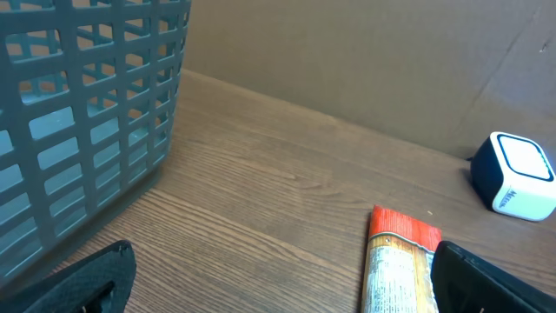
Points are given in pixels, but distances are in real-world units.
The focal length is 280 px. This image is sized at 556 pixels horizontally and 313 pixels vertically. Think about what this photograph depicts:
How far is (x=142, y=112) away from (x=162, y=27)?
7.9 cm

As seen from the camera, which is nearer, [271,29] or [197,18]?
[271,29]

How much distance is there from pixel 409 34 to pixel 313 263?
439 millimetres

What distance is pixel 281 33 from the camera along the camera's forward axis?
573mm

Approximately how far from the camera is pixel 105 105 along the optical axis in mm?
214

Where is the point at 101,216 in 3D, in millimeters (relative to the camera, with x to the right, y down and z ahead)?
(-169, 57, 266)

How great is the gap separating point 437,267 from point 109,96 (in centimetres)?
23.4

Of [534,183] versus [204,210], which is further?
[534,183]

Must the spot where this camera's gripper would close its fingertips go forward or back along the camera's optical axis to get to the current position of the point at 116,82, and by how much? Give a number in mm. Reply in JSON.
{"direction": "forward", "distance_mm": 106}

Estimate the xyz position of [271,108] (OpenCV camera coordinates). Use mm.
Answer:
(-16, -101, 585)

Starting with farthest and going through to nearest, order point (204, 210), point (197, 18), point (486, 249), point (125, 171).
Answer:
1. point (197, 18)
2. point (486, 249)
3. point (204, 210)
4. point (125, 171)

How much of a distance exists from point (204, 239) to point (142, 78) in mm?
165

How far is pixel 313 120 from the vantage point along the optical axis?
57.7 centimetres

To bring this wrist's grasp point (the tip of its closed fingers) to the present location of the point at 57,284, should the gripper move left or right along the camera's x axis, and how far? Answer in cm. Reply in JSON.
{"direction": "left", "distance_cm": 5.2}

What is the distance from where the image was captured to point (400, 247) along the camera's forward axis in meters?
0.292

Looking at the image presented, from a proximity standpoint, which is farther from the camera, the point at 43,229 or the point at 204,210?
the point at 204,210

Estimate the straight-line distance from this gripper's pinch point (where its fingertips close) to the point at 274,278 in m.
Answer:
0.195

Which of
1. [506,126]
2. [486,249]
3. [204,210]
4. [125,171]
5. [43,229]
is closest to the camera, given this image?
[43,229]

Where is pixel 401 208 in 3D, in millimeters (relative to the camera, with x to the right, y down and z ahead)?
(175, 73, 401)

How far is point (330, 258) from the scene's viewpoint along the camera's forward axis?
30.4 centimetres

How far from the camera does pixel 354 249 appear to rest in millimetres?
320

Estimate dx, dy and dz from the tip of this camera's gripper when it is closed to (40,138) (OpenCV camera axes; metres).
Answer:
(-0.138, -0.045, 0.067)

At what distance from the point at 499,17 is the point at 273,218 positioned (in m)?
0.485

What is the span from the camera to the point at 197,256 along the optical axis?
273mm

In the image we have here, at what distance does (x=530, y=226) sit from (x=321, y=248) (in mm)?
354

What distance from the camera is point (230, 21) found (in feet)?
1.953

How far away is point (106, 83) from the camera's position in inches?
7.61
